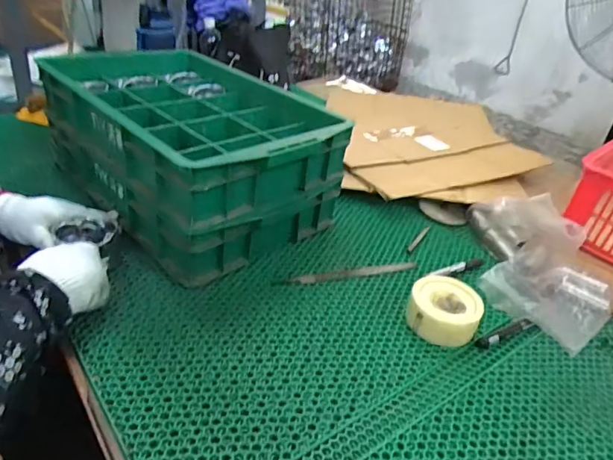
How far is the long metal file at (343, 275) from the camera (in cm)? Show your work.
Endpoints: (272, 284), (415, 265)
Physical size ≈ 22.9 cm
Size in pixels = √((415 - 272)² + (284 - 265)²) = 144 px
Focal length ≈ 460 px
Distance = focal length · physical size / size in pixels = 460 · 22.9 / 144 = 73.2 cm
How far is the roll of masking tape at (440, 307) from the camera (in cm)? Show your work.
Endpoints: (405, 311), (484, 311)
Physical size ≈ 11.0 cm
Size in pixels = 484 - 405 = 79 px
Distance = focal length · physical size / size in pixels = 460 · 11.0 / 79 = 64.1 cm
